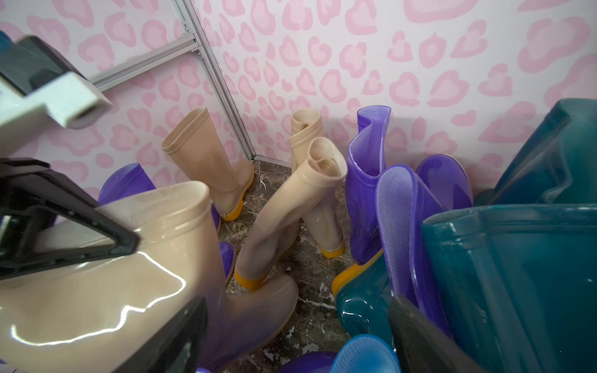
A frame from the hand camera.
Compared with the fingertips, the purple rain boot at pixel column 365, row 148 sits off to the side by 88 millimetres to the right.
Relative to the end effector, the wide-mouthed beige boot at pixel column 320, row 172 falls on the right.
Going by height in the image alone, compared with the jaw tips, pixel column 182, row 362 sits lower.
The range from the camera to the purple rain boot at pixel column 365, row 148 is 269 millimetres.
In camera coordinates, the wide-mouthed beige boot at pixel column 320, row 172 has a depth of 273 millimetres.
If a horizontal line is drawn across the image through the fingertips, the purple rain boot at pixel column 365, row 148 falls above it.
